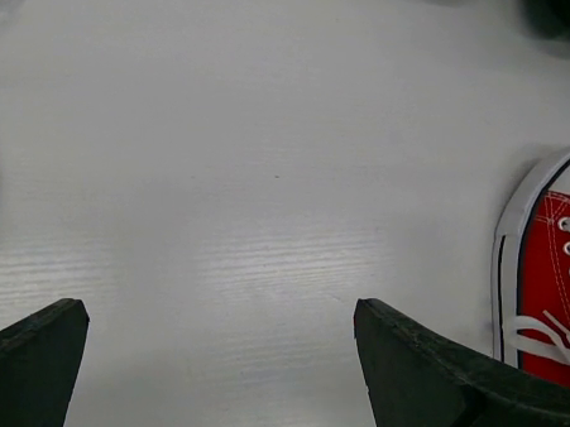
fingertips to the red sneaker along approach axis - 13.4 cm
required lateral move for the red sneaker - Right
